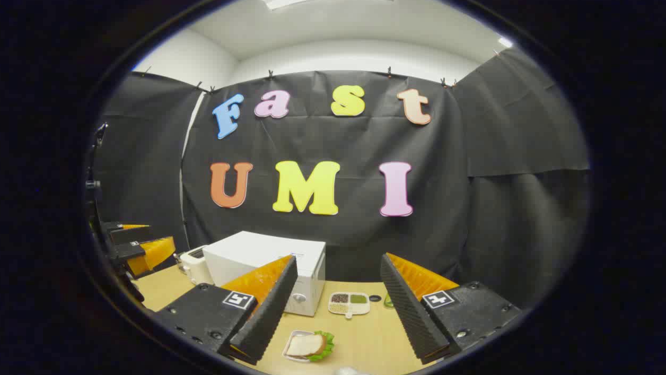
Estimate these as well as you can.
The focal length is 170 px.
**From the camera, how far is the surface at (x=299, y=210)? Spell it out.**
Eight hundred sixty-seven millimetres.

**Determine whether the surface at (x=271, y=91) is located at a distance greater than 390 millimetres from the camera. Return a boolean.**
True

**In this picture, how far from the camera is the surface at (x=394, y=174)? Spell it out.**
Eight hundred eight millimetres.

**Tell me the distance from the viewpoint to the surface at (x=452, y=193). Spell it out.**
Seven hundred twenty-five millimetres.

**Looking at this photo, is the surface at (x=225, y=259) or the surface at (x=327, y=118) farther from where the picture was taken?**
The surface at (x=327, y=118).

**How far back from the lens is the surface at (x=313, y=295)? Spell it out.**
Four hundred fifteen millimetres.

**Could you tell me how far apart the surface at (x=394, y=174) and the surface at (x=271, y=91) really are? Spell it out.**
Nine hundred forty-nine millimetres.

